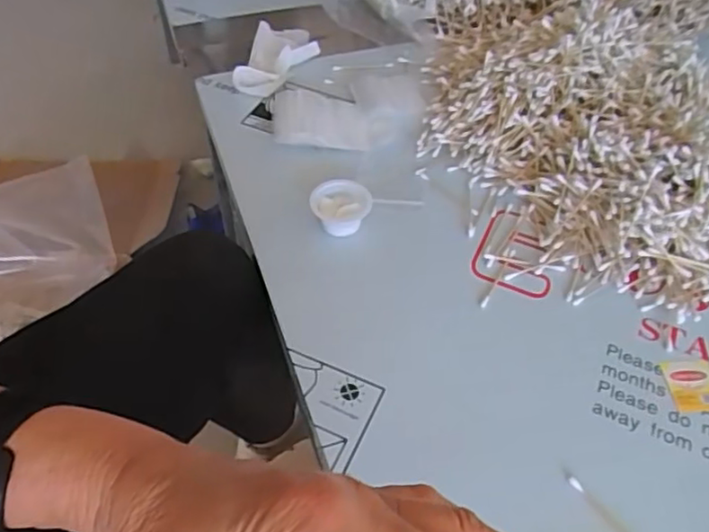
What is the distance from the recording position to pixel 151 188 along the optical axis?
1.221 metres

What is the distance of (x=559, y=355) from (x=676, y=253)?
14.9 centimetres

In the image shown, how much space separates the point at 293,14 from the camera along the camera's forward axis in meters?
0.804

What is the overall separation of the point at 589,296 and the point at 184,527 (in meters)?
0.419

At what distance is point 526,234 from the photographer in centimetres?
56.1

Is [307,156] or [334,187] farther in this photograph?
[307,156]

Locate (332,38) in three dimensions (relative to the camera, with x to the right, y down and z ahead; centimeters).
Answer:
(-2.7, -27.8, 75.2)

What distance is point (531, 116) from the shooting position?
1.991 feet

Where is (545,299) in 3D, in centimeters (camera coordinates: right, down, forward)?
(16.2, 2.9, 51.6)

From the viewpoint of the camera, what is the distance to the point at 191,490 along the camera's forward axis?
20.0cm

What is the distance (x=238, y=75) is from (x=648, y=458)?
541 mm

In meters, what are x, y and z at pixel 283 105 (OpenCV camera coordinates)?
(-0.076, -0.172, 0.659)

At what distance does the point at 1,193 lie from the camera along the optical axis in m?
1.029

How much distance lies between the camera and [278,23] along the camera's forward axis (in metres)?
0.768

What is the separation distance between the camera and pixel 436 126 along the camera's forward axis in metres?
0.629

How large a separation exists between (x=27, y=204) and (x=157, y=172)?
27.4 cm

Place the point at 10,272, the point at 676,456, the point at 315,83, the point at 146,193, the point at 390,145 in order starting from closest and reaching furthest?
the point at 676,456
the point at 390,145
the point at 315,83
the point at 10,272
the point at 146,193

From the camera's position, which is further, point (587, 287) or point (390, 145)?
point (390, 145)

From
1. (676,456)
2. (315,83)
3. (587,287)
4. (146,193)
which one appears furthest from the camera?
(146,193)

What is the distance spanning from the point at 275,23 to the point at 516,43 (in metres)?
0.300

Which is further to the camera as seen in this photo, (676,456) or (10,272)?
(10,272)

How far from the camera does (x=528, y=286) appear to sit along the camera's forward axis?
0.524 m

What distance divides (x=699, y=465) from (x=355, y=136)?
1.369 ft
